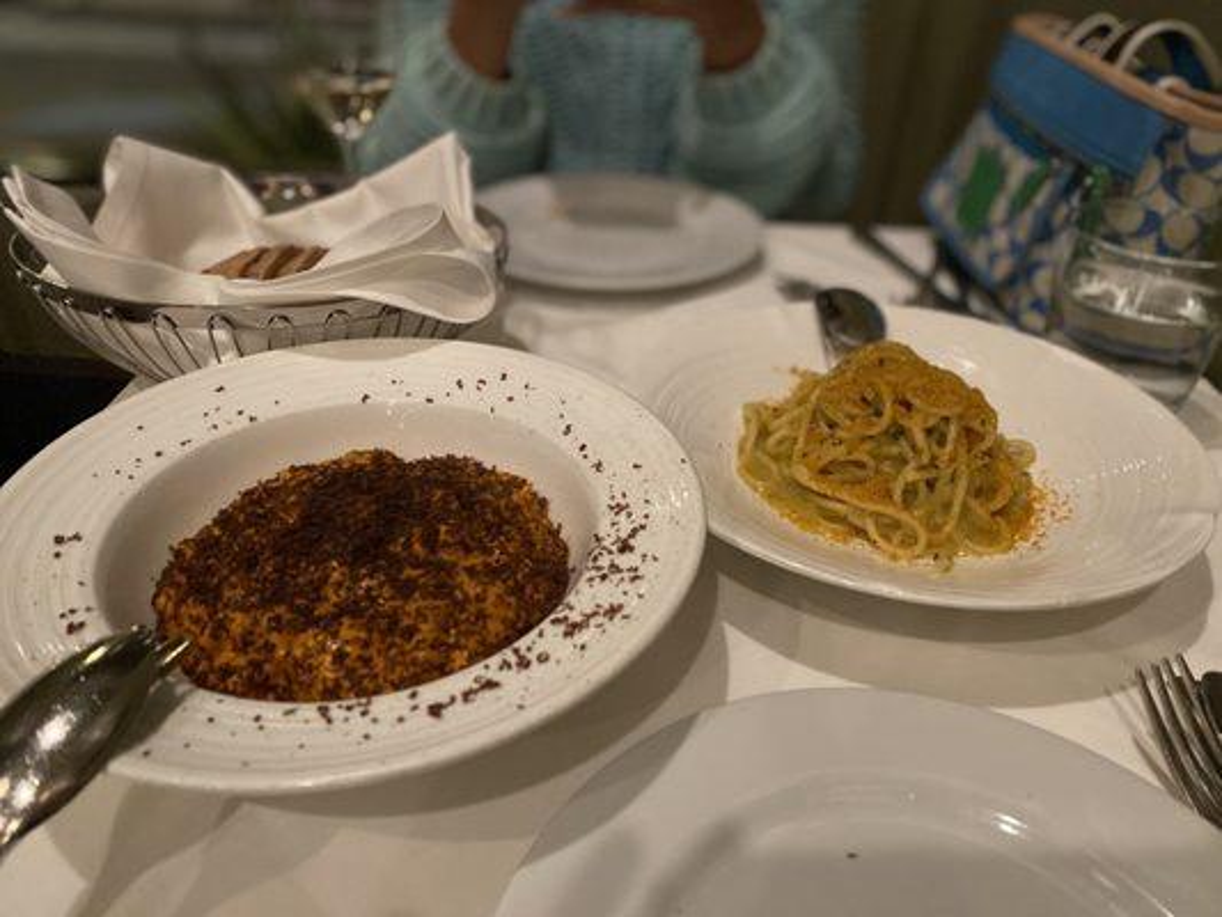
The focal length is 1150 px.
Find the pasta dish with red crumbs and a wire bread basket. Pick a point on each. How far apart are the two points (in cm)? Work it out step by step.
Pasta dish with red crumbs: pixel (361, 578), depth ~ 46.5 cm
Wire bread basket: pixel (216, 324), depth ~ 56.3 cm
Offset across the image ~ 14.6 cm
Depth offset = 56.3 - 46.5 = 9.8 cm
Total distance = sqrt(offset across the image**2 + depth offset**2) = sqrt(14.6**2 + 9.8**2) = 17.6 cm
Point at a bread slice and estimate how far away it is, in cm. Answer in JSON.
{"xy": [269, 262], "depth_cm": 61.1}
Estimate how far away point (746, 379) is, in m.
0.664
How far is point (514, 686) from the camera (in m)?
0.412
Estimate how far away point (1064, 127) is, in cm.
75.0
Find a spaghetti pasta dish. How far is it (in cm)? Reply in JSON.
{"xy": [890, 459], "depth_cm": 60.7}
